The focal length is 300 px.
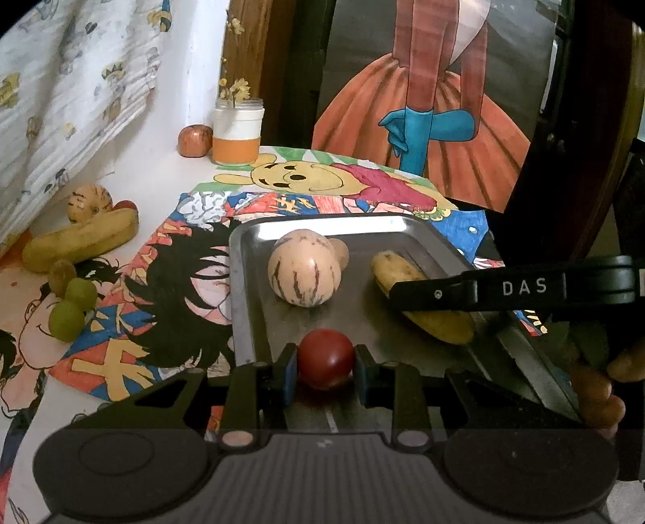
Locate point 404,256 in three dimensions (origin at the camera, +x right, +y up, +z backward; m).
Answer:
(0.073, 0.021, -0.270)

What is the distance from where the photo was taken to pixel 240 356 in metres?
0.151

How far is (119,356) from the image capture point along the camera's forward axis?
0.140m

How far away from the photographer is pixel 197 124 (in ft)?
1.568

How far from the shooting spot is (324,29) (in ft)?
1.700

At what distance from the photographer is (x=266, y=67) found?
446 mm

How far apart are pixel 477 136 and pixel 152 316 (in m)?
0.800

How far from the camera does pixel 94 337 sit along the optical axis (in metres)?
0.143

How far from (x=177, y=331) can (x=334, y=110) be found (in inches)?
26.07

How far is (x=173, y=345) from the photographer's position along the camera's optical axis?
15.8 cm

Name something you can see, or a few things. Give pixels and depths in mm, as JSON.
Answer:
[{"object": "small striped melon", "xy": [89, 202], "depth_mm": 213}, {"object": "orange-white jar", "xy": [237, 133], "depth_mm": 395}, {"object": "metal tray", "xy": [403, 236], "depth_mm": 296}, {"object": "striped pale melon", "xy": [304, 272], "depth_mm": 183}, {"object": "red tomato", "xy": [325, 358], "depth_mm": 132}, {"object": "apple", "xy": [194, 140], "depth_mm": 423}]

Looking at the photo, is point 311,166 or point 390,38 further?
point 390,38

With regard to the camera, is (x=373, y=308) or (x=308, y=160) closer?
(x=373, y=308)

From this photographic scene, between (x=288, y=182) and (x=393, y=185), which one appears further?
(x=393, y=185)

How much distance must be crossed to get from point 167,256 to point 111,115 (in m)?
0.205

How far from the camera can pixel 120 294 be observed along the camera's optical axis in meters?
0.179

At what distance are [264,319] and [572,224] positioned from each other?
817 mm

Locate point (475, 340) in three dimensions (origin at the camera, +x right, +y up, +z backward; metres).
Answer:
(0.109, -0.044, -0.195)
